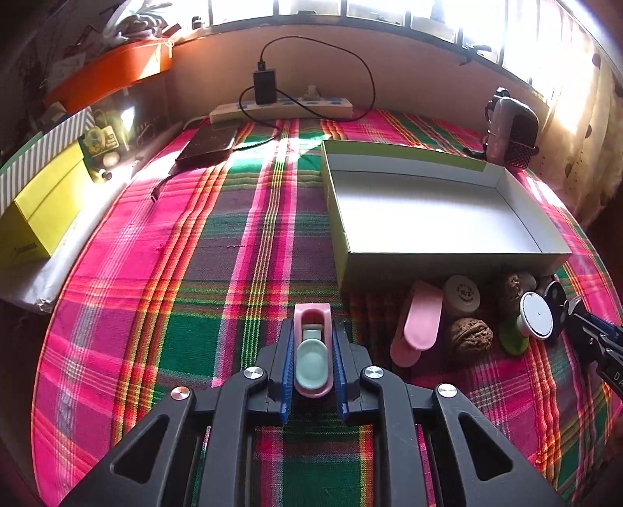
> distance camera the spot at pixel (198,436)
55 millimetres
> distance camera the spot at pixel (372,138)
301 millimetres
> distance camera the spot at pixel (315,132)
305 millimetres
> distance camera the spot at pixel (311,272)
152 millimetres
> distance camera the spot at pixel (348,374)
75 millimetres
